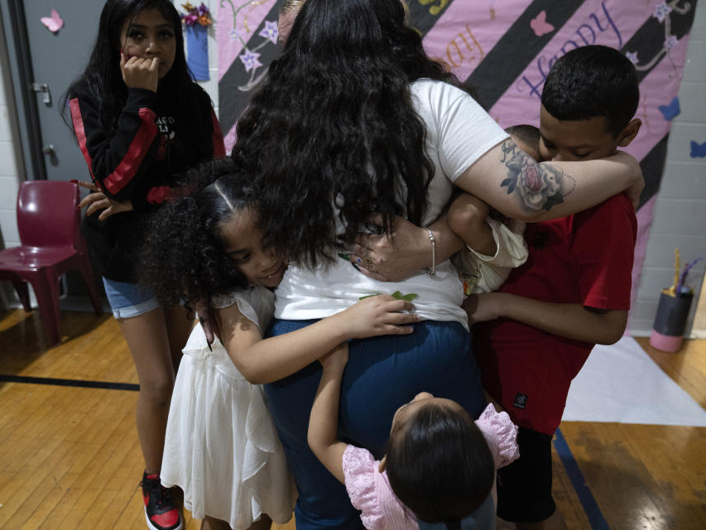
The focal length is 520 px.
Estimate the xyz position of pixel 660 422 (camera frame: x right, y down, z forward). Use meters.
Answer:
(1.48, 0.76, 2.50)

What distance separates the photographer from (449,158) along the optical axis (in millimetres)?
883

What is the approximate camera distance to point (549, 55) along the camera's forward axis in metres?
3.03

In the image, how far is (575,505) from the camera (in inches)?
77.9

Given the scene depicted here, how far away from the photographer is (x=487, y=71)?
3.09 metres

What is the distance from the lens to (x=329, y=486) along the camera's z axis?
1125mm

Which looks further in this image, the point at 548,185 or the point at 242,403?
the point at 242,403

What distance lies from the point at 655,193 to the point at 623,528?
210 cm

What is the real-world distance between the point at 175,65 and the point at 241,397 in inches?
43.0

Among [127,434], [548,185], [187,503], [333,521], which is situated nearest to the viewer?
[548,185]

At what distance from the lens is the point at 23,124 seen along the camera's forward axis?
3.23m

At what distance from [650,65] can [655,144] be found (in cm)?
45

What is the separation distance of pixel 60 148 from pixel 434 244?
320cm

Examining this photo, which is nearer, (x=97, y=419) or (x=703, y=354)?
(x=97, y=419)

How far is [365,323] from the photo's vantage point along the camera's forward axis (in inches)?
36.2

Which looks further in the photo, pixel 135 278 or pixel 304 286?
pixel 135 278

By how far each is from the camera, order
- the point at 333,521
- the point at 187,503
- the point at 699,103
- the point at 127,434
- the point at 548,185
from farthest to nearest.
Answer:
1. the point at 699,103
2. the point at 127,434
3. the point at 187,503
4. the point at 333,521
5. the point at 548,185

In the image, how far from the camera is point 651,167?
3.16 metres

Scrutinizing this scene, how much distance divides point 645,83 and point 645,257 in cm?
106

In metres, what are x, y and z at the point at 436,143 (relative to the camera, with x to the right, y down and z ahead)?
(0.14, -0.21, 0.88)

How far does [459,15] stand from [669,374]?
2.38m

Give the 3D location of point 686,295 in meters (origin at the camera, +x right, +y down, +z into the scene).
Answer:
(2.02, 0.18, 3.15)

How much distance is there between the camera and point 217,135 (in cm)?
180
